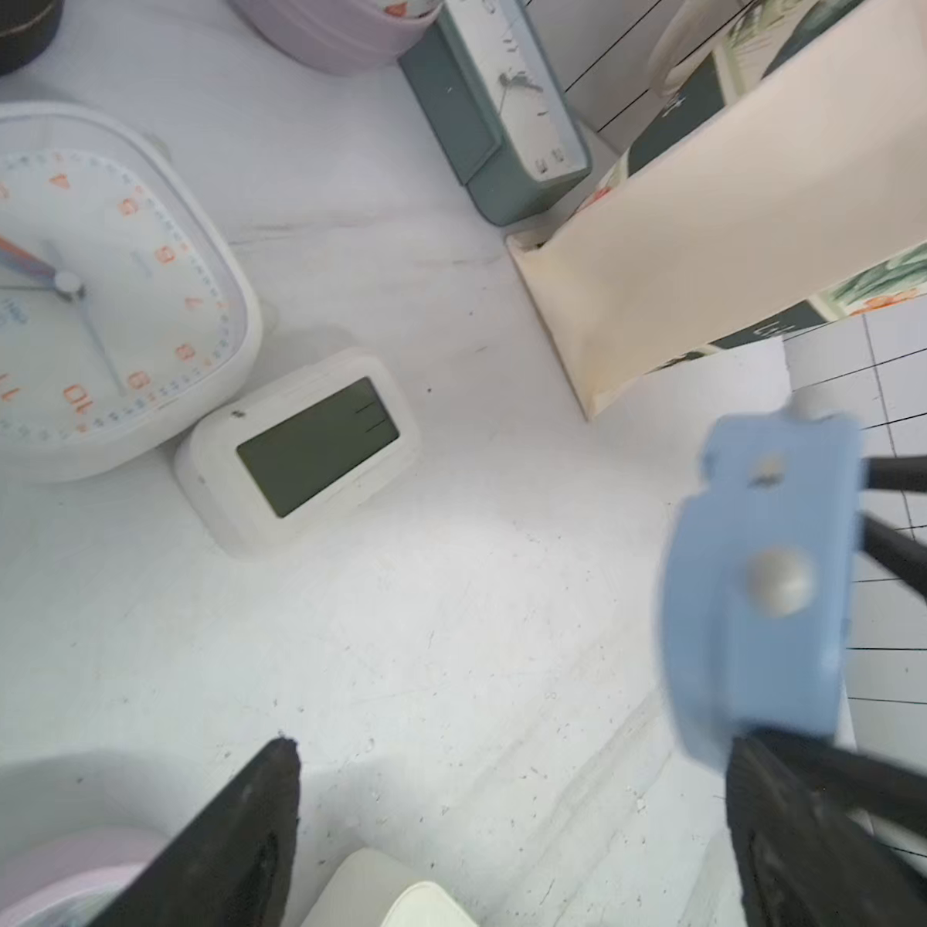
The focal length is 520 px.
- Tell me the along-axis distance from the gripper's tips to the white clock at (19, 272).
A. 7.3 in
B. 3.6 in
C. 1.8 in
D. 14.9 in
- B.
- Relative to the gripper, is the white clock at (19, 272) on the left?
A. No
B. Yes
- B.
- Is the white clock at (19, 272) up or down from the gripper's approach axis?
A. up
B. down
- A.
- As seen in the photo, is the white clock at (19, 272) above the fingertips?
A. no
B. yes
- B.
